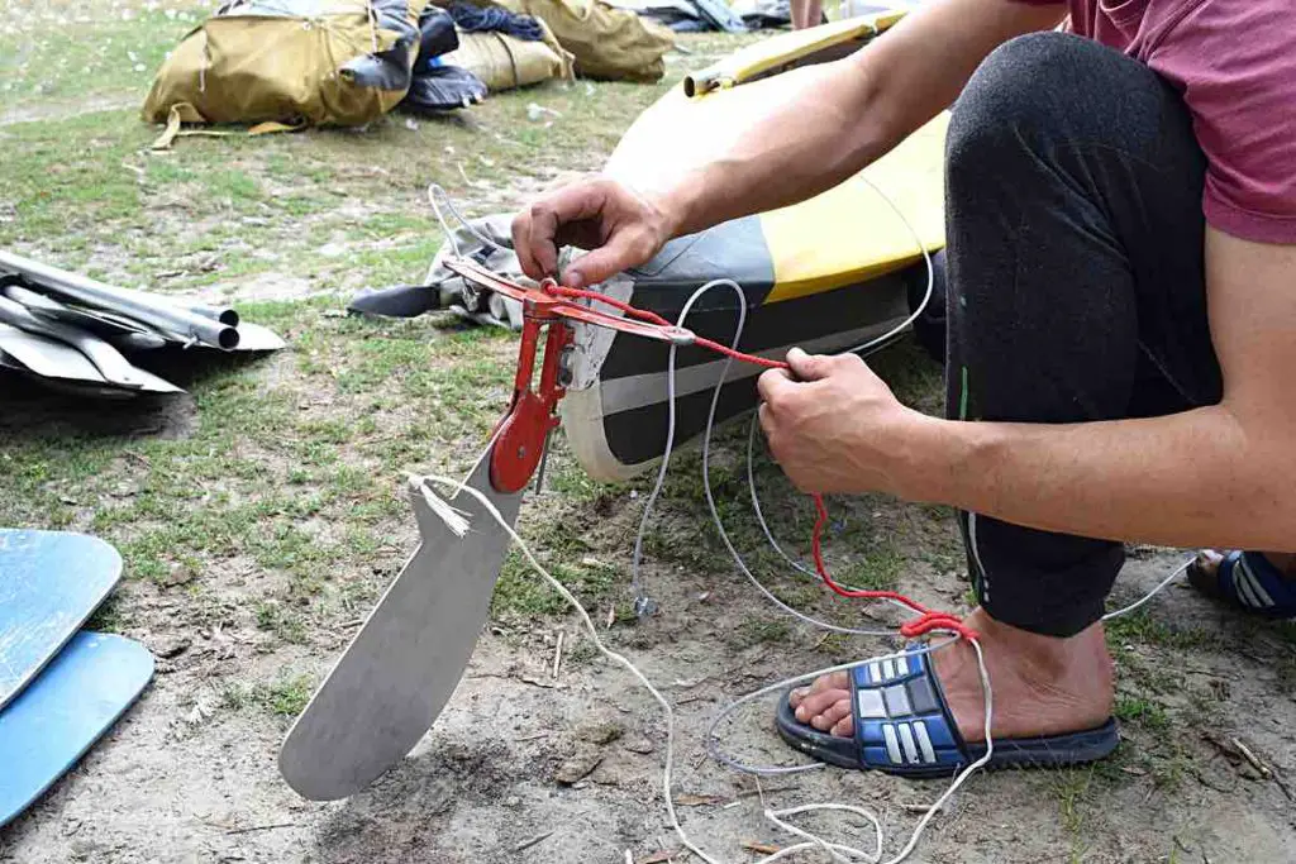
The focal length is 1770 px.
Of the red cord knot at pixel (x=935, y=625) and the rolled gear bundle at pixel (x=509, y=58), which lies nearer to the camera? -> The red cord knot is in front.
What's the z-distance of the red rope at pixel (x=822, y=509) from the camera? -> Estimated at 165.7 centimetres.
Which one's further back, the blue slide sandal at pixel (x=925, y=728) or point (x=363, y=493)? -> Point (x=363, y=493), it's more distant.
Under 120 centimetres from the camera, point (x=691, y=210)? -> no
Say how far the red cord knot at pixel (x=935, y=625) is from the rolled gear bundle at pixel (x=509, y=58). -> roughly 300.3 centimetres
